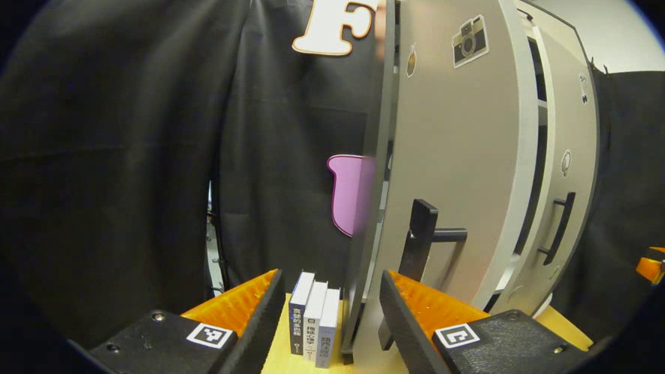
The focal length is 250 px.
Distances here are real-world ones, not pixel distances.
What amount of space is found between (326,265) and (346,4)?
960 mm

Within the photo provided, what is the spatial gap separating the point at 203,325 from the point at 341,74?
683 mm

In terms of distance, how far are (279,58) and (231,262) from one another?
2.472 feet

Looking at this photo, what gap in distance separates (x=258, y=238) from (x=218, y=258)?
17.0 centimetres

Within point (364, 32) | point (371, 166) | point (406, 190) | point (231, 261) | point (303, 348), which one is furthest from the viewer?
point (231, 261)

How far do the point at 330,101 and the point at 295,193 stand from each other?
0.322m

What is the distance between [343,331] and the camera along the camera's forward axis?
0.437 meters

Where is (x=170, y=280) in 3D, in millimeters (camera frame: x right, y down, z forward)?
(-396, 272, 454)

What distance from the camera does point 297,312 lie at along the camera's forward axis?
1.514 ft

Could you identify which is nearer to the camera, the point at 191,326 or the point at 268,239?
the point at 191,326

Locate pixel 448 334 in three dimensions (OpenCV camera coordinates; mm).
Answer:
(42, 64, 65)

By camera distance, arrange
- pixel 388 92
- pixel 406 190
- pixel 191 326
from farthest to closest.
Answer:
pixel 388 92 > pixel 406 190 > pixel 191 326

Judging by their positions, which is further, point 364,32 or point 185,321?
point 364,32

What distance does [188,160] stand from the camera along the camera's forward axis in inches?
19.51

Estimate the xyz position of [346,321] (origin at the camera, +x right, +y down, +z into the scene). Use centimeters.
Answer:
(2.7, 32.0, 43.0)

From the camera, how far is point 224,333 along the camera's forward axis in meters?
0.068

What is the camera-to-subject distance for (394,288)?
0.121 metres

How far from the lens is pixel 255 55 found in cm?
59.4

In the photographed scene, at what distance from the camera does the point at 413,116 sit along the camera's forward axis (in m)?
0.251

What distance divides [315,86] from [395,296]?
64.7 centimetres

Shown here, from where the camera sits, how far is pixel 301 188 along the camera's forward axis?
707 mm

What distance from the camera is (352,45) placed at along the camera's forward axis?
57.5 cm

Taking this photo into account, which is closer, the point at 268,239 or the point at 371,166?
the point at 371,166
